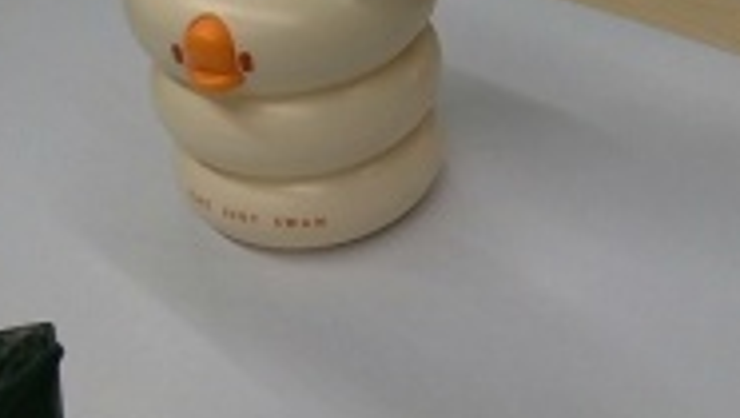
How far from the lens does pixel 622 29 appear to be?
416 millimetres

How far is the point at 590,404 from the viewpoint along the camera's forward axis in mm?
253

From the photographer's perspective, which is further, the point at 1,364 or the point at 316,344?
the point at 316,344

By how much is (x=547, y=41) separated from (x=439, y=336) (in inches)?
7.50

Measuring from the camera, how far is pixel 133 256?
1.061ft

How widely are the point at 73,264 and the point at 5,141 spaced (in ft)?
0.324

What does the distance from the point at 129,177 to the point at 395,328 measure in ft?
0.469

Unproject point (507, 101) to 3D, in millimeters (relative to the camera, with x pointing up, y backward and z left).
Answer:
(46, -380, -60)

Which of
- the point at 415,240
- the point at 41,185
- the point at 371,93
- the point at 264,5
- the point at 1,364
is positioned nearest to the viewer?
the point at 1,364

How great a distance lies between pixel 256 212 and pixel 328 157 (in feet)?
0.112

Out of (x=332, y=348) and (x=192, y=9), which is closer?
(x=192, y=9)

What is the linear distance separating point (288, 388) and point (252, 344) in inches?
0.91

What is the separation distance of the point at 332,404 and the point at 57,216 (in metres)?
0.151

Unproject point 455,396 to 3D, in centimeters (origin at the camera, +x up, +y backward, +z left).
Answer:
(-5.7, -26.0, -2.6)

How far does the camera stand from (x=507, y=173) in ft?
1.119

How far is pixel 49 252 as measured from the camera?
33.0 centimetres

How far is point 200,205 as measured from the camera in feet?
1.026

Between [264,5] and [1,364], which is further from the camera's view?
[264,5]

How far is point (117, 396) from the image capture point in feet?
0.895

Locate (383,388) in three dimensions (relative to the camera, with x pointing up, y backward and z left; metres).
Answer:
(-0.056, -0.265, -0.004)

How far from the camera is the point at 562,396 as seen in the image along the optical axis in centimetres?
25.6

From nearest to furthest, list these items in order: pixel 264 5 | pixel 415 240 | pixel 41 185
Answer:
pixel 264 5
pixel 415 240
pixel 41 185

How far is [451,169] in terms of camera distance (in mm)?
346
